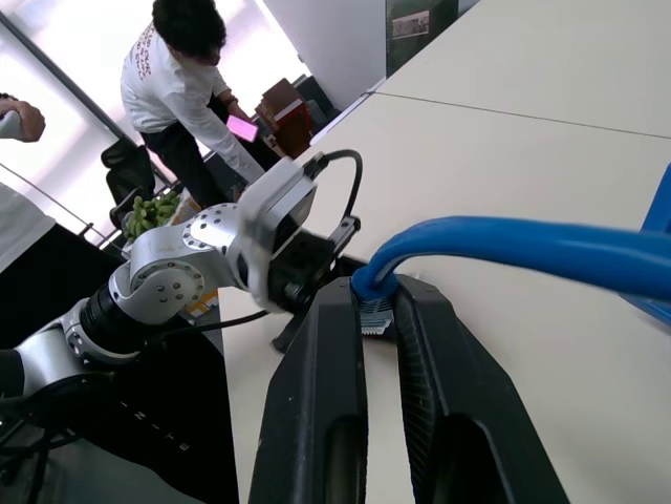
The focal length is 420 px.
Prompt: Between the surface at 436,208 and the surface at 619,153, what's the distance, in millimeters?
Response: It comes to 137 mm.

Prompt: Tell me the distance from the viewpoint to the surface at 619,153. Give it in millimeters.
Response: Somewhere near 280 mm.

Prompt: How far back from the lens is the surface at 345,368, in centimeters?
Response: About 6.4 cm.

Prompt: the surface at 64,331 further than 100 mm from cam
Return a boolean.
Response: True

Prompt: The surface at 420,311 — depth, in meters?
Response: Approximately 0.076 m.

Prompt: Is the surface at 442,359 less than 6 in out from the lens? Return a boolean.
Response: True

